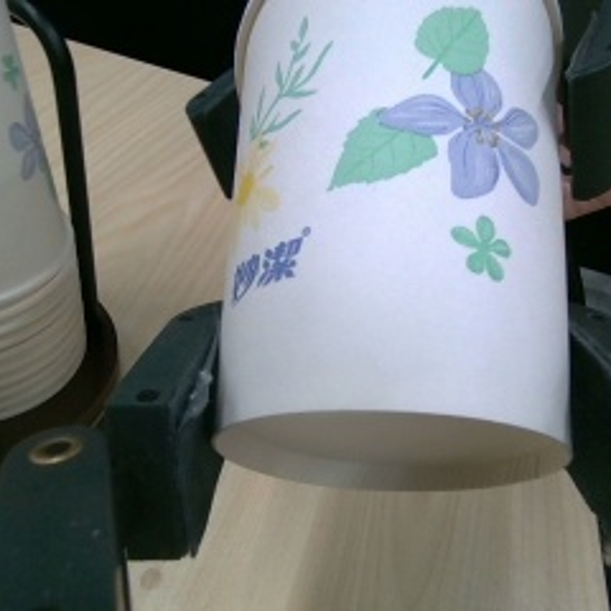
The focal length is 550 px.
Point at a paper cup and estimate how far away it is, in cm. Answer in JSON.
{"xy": [393, 240], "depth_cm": 7.1}
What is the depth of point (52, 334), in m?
0.184
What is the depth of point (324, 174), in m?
0.076
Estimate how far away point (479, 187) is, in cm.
7.5
